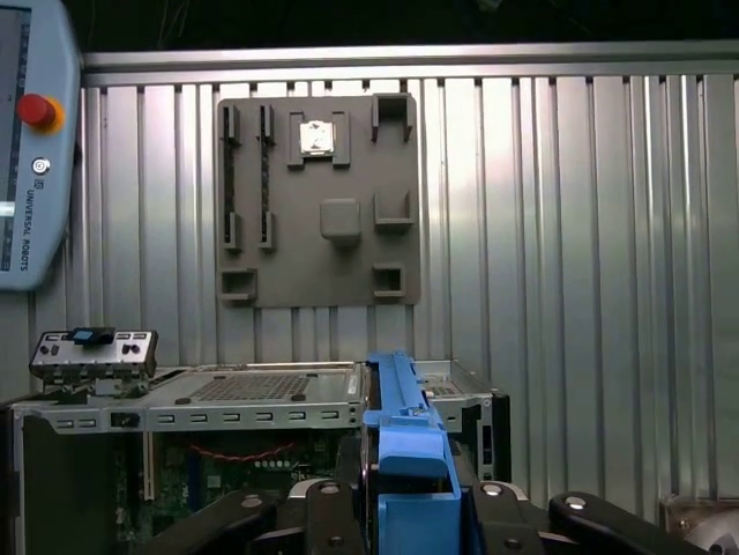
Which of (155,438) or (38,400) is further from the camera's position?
(155,438)

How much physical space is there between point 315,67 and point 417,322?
0.293 metres

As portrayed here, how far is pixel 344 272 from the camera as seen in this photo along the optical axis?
1.556ft

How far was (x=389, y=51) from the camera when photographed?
19.04 inches

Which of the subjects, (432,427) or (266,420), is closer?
(432,427)

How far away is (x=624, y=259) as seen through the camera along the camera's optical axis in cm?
48.5

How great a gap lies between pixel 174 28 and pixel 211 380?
1.337 meters

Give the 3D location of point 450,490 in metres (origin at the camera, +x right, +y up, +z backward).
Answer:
(0.021, -0.054, -0.119)

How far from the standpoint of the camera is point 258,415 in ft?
1.002

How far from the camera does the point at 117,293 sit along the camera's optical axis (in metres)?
0.480

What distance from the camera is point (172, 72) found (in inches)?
18.97

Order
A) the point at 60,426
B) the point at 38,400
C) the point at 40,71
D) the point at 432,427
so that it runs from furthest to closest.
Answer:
the point at 40,71
the point at 38,400
the point at 60,426
the point at 432,427

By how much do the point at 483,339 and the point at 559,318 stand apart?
8.4cm

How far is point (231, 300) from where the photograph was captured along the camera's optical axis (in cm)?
44.2

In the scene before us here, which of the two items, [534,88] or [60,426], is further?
[534,88]

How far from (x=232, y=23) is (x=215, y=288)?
1172mm

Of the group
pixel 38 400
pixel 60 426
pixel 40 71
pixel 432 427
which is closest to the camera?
pixel 432 427

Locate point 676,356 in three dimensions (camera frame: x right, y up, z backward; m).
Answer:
(0.327, -0.078, -0.483)

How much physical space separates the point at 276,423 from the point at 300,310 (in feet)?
0.609

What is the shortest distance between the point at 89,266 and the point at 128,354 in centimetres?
19.1

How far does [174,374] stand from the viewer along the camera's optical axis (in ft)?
1.415

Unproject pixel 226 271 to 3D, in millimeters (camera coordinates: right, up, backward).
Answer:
(-136, 12, -434)

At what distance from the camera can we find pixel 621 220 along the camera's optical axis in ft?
1.592
